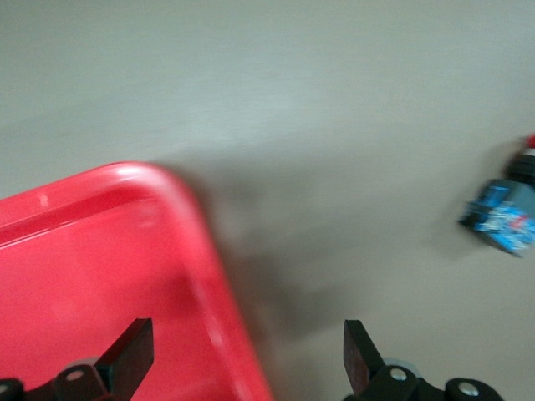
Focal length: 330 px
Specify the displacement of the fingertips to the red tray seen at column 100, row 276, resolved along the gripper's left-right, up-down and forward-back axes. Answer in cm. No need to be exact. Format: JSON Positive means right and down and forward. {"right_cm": -10, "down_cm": -1, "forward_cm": 5}
